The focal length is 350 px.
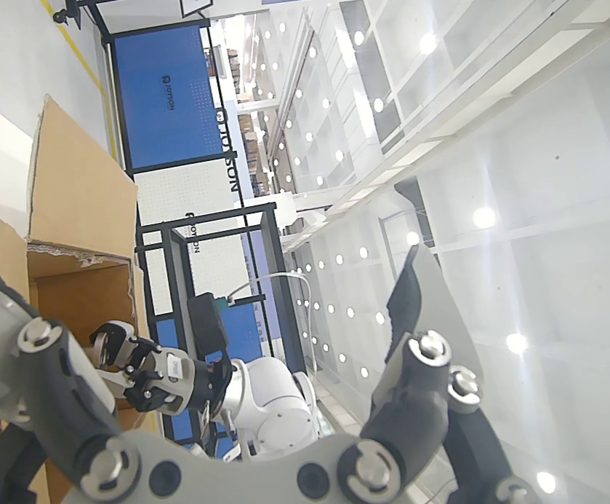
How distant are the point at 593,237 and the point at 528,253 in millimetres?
680

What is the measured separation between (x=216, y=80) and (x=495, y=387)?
16.138ft

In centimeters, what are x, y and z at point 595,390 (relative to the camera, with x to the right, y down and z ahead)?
(337.3, 161.0, 450.4)

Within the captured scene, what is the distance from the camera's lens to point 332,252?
6.026m

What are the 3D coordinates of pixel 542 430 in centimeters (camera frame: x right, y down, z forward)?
(292.5, 219.0, 474.7)

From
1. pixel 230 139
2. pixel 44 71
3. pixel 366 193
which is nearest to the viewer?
pixel 44 71

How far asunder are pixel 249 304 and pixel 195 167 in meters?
1.447

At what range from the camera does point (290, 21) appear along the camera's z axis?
4351 mm

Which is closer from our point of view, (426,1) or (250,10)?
(250,10)

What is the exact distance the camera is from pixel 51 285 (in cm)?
48.4

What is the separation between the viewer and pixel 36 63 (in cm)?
172.7

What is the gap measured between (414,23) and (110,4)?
3.652 meters

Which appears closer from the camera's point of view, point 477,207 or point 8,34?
point 8,34

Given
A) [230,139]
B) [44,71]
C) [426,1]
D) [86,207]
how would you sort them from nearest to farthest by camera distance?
1. [86,207]
2. [44,71]
3. [230,139]
4. [426,1]

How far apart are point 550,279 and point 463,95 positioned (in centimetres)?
242.7

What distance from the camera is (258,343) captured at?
3308 millimetres

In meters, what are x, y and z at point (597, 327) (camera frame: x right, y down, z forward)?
(3.361, 0.863, 4.472)

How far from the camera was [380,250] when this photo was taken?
5.771 m

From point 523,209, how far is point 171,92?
4.281m

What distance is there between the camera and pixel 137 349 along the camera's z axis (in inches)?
15.50

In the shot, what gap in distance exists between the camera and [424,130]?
4.536 meters

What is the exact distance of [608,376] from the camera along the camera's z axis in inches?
173.80

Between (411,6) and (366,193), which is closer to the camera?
(411,6)
